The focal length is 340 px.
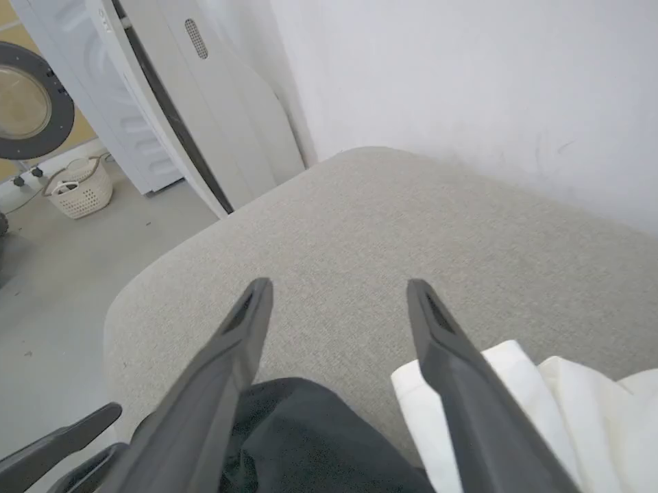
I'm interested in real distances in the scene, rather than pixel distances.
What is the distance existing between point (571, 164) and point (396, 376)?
16.18 inches

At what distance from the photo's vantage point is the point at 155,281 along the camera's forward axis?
40.2 cm

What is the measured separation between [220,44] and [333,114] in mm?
331

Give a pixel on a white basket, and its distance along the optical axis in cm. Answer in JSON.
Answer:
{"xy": [81, 192], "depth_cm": 155.8}

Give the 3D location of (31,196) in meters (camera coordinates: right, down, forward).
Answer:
(-1.703, -0.289, 1.944)

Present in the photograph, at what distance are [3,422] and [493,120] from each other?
1.322 metres

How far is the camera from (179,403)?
0.066 m

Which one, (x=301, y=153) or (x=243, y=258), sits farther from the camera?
(x=301, y=153)

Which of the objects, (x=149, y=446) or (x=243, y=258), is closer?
(x=149, y=446)

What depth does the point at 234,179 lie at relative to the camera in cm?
102.8

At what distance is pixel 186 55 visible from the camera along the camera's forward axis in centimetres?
80.9

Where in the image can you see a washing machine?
[7, 103]

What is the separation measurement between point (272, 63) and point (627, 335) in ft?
3.399

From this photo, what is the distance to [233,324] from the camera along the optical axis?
88mm

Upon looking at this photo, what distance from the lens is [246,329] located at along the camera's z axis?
0.283 ft

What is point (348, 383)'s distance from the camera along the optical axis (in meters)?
0.242

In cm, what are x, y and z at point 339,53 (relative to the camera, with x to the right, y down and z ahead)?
(2.1, -40.7, 70.8)

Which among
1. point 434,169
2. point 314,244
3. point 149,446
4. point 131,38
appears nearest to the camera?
point 149,446

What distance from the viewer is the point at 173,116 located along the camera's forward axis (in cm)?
87.0
